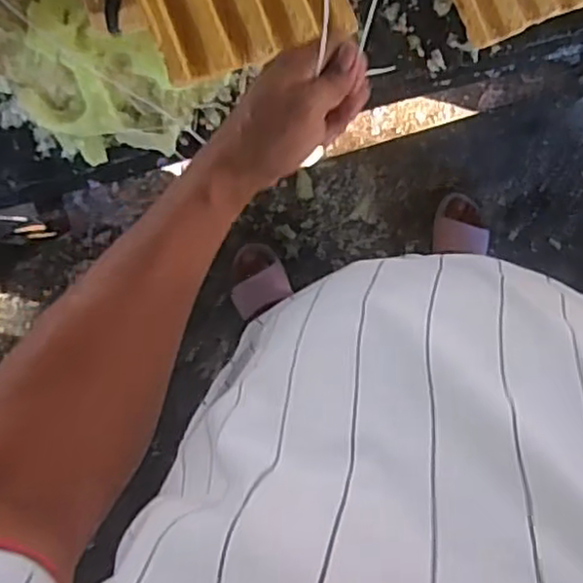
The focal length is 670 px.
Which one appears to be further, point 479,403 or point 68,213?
point 68,213

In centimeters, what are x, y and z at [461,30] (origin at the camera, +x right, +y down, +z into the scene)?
(16.9, -26.1, 62.7)

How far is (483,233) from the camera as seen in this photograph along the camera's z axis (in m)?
1.41

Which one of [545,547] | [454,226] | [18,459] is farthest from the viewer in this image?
[454,226]

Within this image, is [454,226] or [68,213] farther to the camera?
[454,226]

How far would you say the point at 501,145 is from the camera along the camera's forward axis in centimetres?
141.8

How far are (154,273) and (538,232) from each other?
3.880 ft

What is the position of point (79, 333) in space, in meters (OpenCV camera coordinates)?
(-0.115, 0.021, 0.423)

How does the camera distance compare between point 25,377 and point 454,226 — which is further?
point 454,226

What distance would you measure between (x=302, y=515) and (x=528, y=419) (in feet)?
0.28

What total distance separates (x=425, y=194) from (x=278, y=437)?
1.18 m

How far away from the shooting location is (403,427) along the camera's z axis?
269 mm

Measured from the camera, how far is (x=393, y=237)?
1.43 m

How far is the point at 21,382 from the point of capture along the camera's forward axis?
1.345 feet

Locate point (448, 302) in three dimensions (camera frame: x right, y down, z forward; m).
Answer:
(0.079, 0.005, 0.327)

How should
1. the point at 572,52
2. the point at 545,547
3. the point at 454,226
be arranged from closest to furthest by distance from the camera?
the point at 545,547 → the point at 572,52 → the point at 454,226

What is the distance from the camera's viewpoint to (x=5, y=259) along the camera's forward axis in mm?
1531

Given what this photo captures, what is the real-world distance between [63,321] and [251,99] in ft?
0.57

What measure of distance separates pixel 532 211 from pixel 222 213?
3.730 feet

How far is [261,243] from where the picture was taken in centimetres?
147.4

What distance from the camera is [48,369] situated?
1.360ft

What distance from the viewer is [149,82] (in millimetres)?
658

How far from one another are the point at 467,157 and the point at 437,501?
1.32 metres
